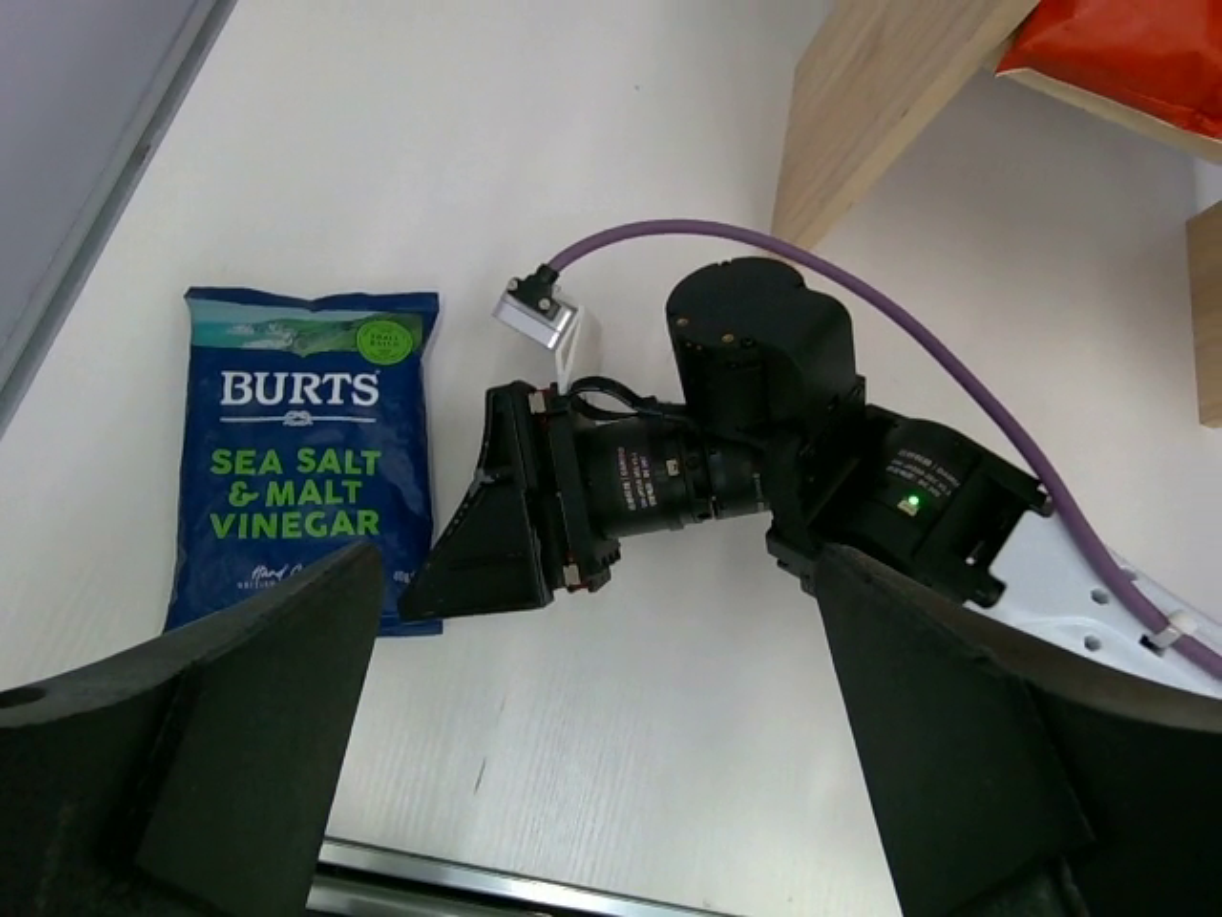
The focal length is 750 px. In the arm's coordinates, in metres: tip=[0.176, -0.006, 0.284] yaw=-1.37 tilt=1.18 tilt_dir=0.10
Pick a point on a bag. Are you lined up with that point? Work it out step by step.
Bag: pixel (308, 438)
Spot straight below the gripper: (484, 643)
Gap right in the picture: about -0.099 m
Gap up in the picture: about 0.100 m
Picture right, in the arm's axes = (cos(yaw), sin(yaw)) = (cos(-1.37), sin(-1.37)) = (0.199, -0.980)
Picture up, in the arm's axes = (-sin(yaw), cos(yaw)) = (0.980, 0.199)
Move = gap right * picture right + gap up * picture up = -0.099 * (0.199, -0.980) + 0.100 * (0.980, 0.199) = (0.078, 0.117) m
Goal = tip + move = (0.176, -0.006) + (0.078, 0.117) = (0.254, 0.111) m
Length of the move = sqrt(0.078^2 + 0.117^2) = 0.141 m
Lined up (within 0.02 m)? 0.141 >= 0.02, so no
